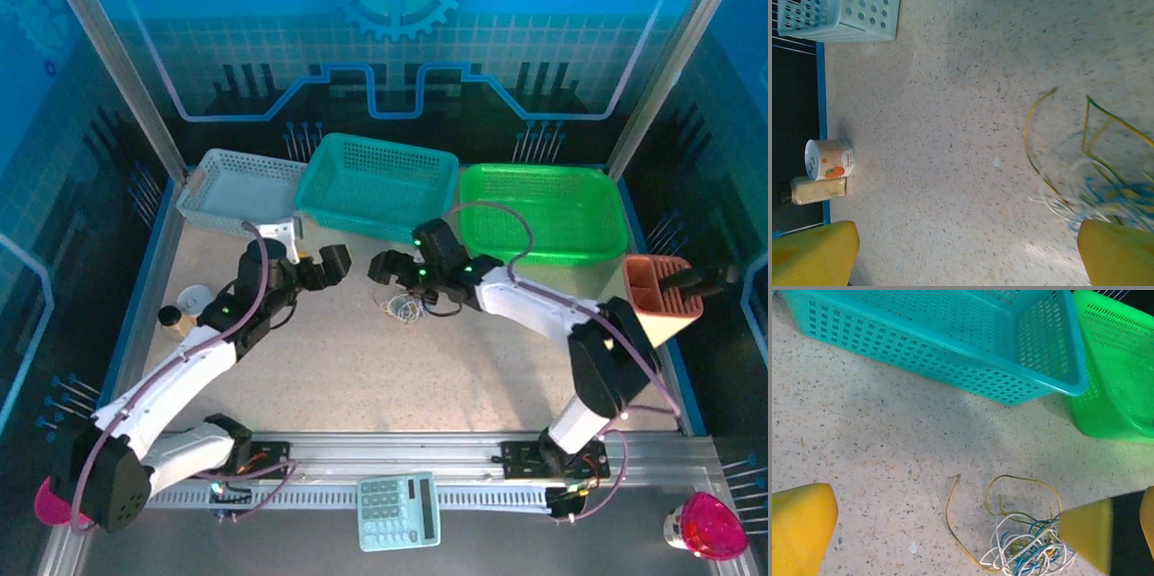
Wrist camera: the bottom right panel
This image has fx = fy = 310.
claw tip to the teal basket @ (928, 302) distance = 16 inches.
